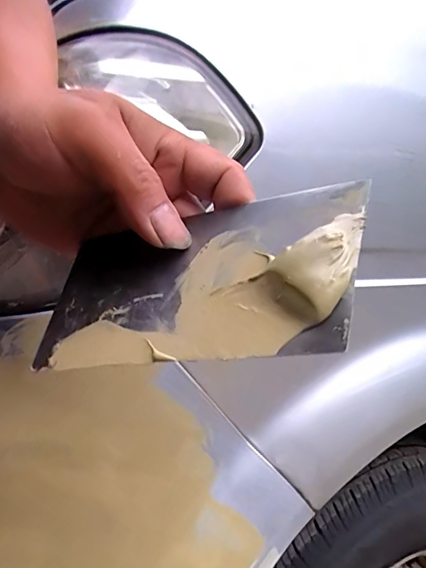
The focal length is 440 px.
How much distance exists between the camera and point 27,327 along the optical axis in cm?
32.1

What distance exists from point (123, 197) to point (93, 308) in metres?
0.050

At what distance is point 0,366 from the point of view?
321 millimetres

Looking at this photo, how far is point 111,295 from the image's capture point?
0.191m

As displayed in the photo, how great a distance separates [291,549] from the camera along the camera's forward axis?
475 millimetres

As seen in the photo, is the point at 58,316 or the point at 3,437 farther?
the point at 3,437

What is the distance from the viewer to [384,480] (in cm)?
54.1

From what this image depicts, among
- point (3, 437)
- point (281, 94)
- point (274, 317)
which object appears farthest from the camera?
point (281, 94)

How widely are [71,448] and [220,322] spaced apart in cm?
22.8

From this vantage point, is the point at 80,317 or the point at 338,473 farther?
the point at 338,473

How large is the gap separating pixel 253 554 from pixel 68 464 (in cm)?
18.3

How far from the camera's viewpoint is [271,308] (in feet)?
0.501

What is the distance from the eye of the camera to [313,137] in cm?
89.8

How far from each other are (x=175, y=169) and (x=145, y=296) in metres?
0.062

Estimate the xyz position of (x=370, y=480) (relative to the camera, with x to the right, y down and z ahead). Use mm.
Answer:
(194, 241, 538)

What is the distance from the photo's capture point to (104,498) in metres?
0.338

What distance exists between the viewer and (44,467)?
0.321m

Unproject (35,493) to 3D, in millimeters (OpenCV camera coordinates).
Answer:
(-130, 153, 319)

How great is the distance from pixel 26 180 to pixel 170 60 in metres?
0.211

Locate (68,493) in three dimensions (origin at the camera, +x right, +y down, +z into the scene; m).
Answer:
(-0.108, 0.157, 0.326)

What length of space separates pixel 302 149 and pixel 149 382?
2.509ft

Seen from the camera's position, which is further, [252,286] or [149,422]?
[149,422]

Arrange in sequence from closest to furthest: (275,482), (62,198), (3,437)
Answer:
1. (62,198)
2. (3,437)
3. (275,482)
